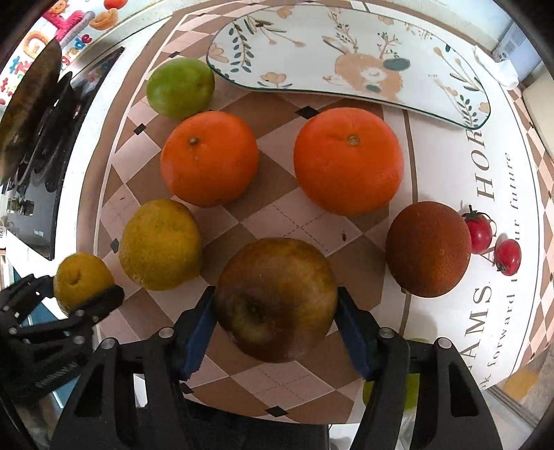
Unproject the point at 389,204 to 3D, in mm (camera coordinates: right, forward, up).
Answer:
(72, 121, 19)

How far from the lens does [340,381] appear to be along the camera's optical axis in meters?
0.114

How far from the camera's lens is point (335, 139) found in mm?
85

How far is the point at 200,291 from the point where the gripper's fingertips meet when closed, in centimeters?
5.1

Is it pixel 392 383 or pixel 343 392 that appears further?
pixel 343 392

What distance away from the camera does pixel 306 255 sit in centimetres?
9.1

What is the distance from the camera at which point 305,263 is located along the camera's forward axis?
87 mm

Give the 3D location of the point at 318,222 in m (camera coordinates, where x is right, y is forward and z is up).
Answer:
(0.026, 0.126, 0.008)

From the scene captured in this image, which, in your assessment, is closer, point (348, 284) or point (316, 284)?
point (316, 284)

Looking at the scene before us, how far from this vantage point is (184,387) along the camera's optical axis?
0.128m

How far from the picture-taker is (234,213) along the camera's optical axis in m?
0.134

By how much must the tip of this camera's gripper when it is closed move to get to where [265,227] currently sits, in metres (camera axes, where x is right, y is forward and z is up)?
(-0.007, 0.001, 0.041)

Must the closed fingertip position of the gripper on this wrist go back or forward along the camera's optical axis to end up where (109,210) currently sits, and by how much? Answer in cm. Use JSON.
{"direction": "forward", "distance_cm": 2.3}

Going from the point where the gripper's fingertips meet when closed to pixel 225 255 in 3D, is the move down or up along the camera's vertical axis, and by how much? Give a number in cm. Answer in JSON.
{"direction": "up", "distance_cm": 2.3}

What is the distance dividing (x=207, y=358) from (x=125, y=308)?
8.4 centimetres

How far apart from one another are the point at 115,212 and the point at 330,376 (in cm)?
21.4

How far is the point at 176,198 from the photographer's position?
0.460 feet

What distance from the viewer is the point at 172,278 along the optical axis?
101 mm

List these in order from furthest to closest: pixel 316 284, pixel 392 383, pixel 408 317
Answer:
pixel 408 317 > pixel 316 284 > pixel 392 383

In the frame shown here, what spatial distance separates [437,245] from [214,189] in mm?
111

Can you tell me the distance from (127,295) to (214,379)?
98mm

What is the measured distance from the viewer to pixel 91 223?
0.155 m

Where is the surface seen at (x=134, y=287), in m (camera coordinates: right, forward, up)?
(-0.114, 0.141, -0.043)

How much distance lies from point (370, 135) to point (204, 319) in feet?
0.356

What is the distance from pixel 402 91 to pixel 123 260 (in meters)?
0.220

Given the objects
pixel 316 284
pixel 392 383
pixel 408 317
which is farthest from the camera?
pixel 408 317

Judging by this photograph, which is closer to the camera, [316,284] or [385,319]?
[316,284]
